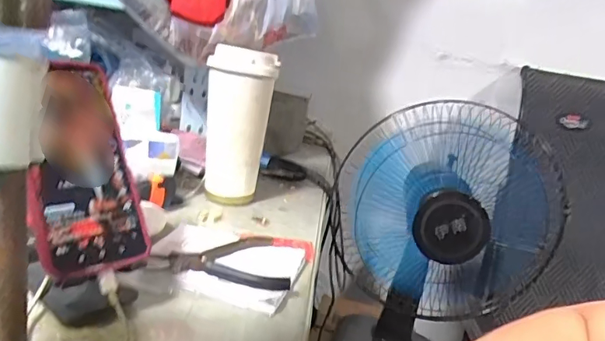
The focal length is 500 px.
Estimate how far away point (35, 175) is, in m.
0.378
